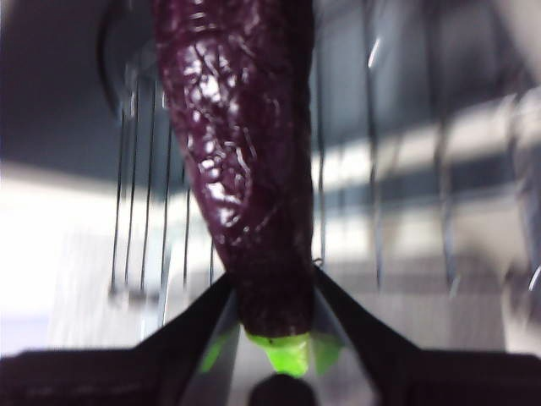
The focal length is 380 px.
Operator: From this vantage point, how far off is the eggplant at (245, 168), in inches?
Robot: It's 3.5 inches away.
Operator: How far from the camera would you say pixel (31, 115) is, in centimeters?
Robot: Looks like 25.8 centimeters.
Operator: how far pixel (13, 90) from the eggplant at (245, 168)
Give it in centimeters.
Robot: Roughly 23.7 centimeters in a straight line.
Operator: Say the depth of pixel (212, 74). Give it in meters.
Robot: Its depth is about 0.081 meters.
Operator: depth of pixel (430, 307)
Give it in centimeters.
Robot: 18.6 centimeters.
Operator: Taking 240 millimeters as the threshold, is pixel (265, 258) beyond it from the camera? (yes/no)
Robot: No
